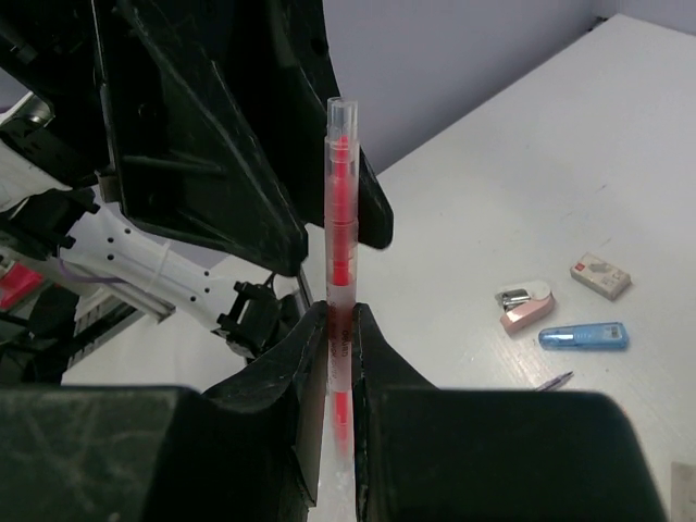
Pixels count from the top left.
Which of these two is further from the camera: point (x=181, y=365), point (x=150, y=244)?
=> Point (x=181, y=365)
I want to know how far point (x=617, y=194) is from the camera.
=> 538 millimeters
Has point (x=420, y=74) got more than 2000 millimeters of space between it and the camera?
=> No
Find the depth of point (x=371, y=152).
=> 817 millimeters
